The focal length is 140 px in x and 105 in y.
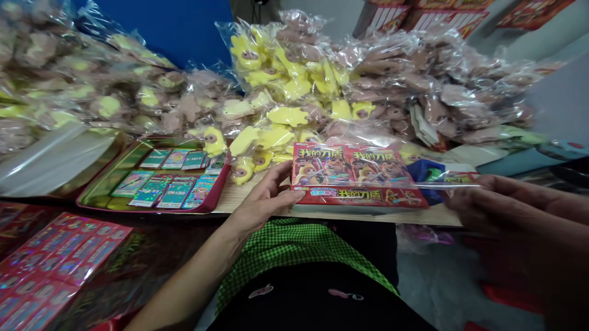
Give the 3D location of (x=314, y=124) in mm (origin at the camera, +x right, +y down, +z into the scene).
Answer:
(71, -161, 419)

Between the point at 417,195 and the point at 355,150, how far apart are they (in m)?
0.138

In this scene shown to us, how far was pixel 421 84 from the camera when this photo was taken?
37.6 cm

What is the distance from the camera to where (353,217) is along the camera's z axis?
13.51 inches

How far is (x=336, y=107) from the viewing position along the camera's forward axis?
431 mm

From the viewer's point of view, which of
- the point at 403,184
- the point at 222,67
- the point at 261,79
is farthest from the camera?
the point at 222,67

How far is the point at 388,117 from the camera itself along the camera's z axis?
1.588ft

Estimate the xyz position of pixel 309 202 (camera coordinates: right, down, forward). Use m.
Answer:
(0.029, 0.070, 0.210)

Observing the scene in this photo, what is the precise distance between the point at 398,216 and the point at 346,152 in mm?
256

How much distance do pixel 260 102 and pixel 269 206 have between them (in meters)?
0.352

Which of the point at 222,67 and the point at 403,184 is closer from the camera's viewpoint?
the point at 403,184

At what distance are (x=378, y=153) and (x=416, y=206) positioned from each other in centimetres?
13.2

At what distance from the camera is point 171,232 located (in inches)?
15.44

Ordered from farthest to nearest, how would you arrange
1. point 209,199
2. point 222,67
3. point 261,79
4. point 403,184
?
1. point 222,67
2. point 261,79
3. point 209,199
4. point 403,184

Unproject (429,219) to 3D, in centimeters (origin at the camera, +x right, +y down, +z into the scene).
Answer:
(34.0, 17.3, 35.2)

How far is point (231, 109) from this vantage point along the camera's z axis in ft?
1.281

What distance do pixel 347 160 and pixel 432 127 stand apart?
385mm

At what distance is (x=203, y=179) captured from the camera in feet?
1.216

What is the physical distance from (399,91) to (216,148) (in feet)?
1.867

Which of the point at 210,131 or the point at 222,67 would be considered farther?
the point at 222,67

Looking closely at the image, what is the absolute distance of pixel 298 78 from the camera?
378 mm

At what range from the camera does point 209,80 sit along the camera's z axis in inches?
16.21
